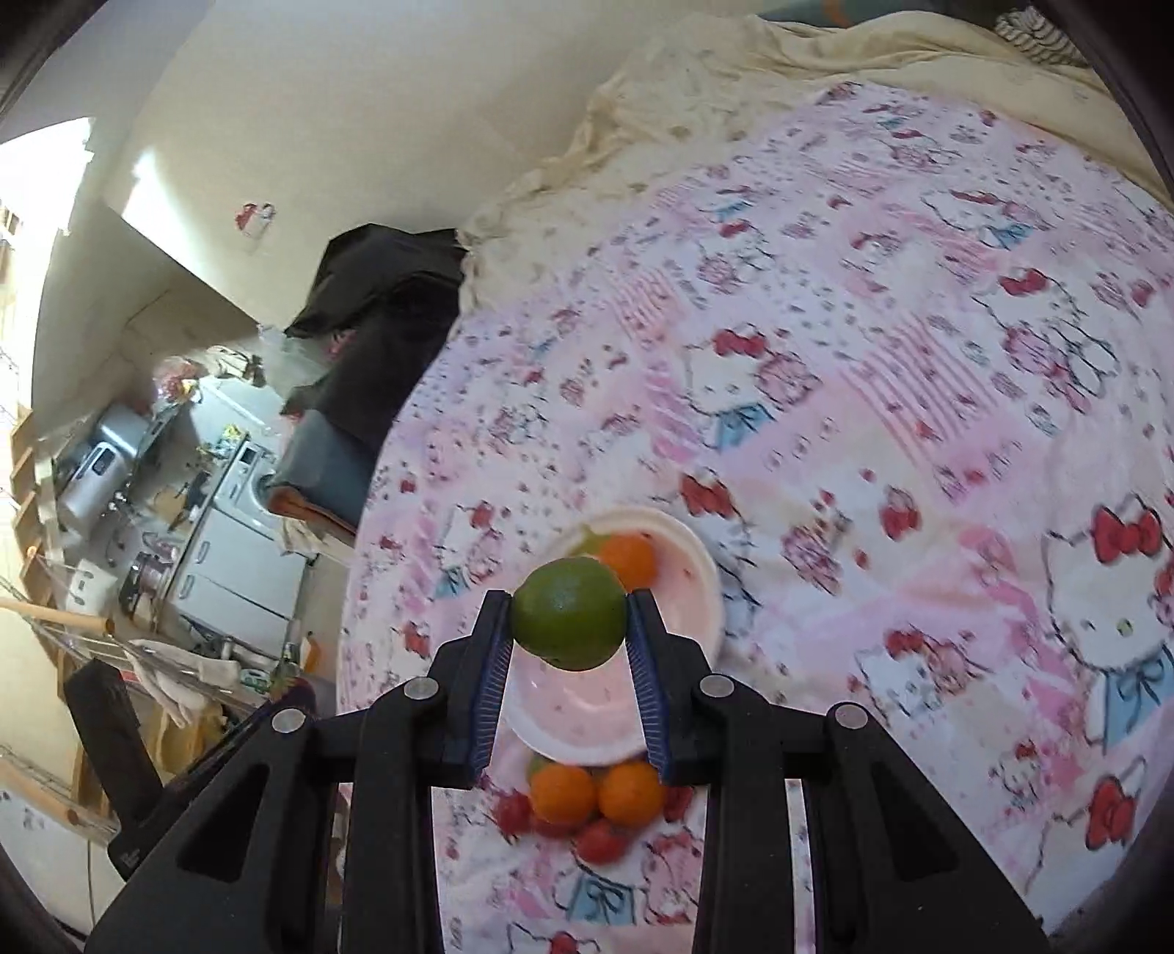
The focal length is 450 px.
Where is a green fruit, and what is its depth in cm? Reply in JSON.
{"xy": [569, 614], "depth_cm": 11.7}
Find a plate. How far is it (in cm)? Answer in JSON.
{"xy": [572, 717], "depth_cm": 30.8}
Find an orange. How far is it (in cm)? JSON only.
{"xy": [629, 789], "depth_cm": 22.1}
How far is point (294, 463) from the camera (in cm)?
59.9
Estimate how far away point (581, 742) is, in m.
0.28
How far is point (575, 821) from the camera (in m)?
0.22
